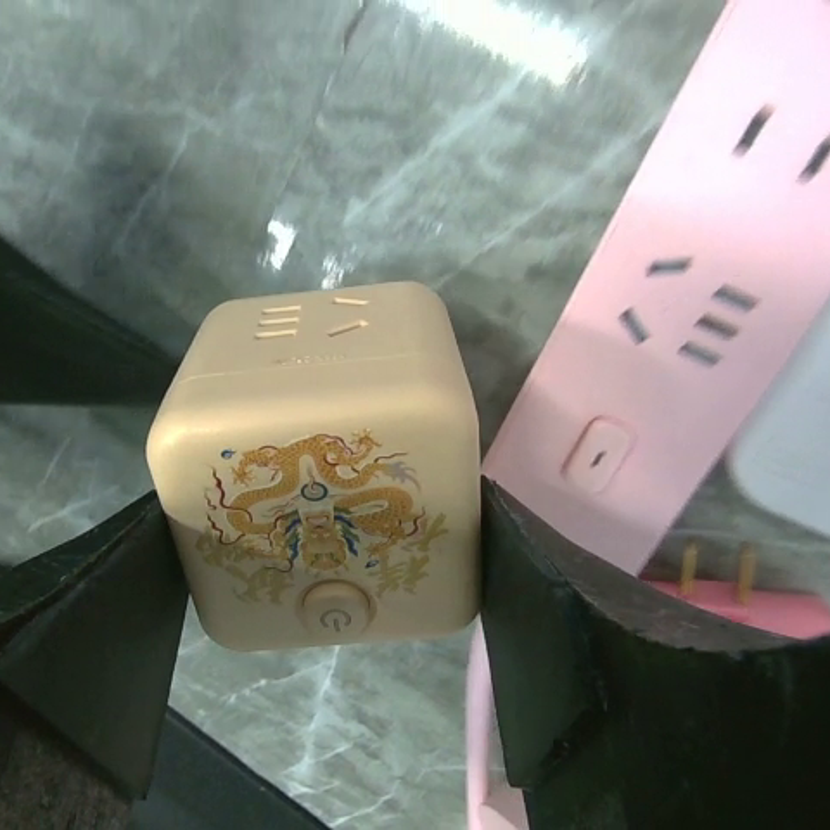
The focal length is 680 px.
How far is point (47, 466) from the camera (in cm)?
25.1
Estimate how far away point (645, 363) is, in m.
0.145
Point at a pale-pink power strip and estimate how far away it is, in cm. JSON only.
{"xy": [765, 185], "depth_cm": 12.9}
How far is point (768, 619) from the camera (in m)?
0.164
